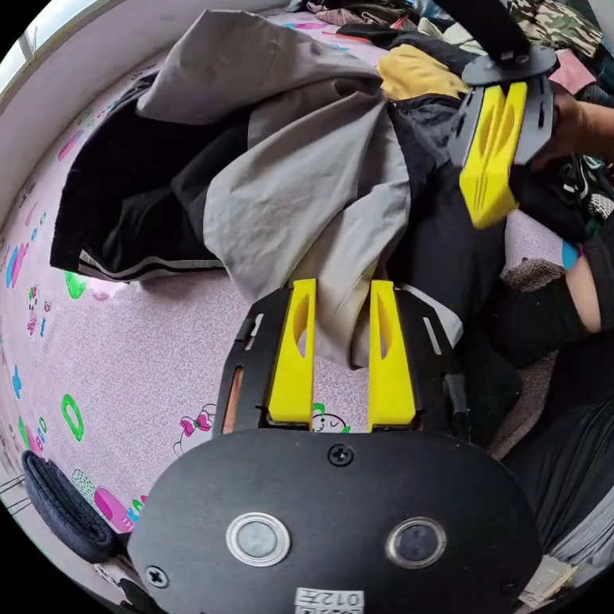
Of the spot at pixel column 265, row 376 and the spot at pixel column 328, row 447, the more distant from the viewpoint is the spot at pixel column 265, row 376.
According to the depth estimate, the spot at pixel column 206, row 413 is 307 mm from the camera.
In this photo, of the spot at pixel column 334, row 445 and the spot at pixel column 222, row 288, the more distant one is the spot at pixel column 222, row 288.
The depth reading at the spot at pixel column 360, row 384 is 305 mm.
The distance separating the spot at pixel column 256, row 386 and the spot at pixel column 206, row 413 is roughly 302 mm.
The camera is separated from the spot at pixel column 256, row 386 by 75 mm.
